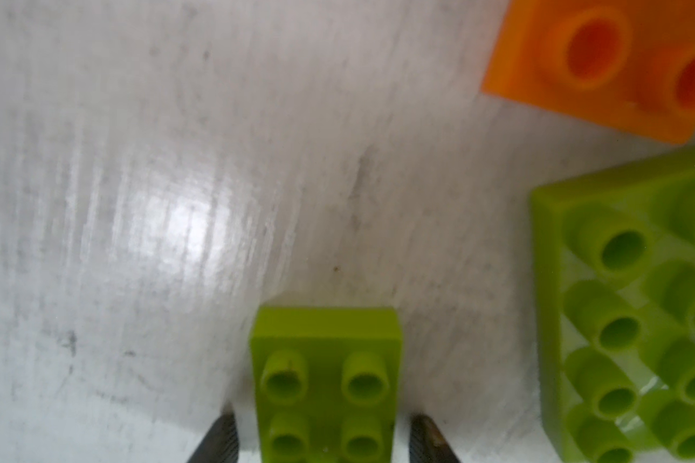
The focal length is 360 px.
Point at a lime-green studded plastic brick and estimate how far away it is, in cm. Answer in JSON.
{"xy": [641, 232], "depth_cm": 6.2}
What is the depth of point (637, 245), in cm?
6.4
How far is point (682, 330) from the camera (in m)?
0.07
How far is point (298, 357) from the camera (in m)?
0.07
